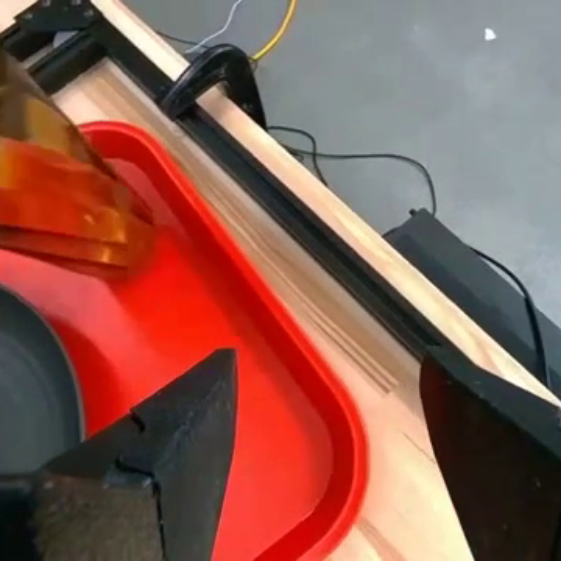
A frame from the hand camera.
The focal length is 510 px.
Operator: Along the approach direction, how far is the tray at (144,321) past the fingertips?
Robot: Approximately 225 mm.
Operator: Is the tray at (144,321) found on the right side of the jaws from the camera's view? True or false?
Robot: false
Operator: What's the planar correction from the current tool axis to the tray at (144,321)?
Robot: Left by 109 mm / down by 94 mm.
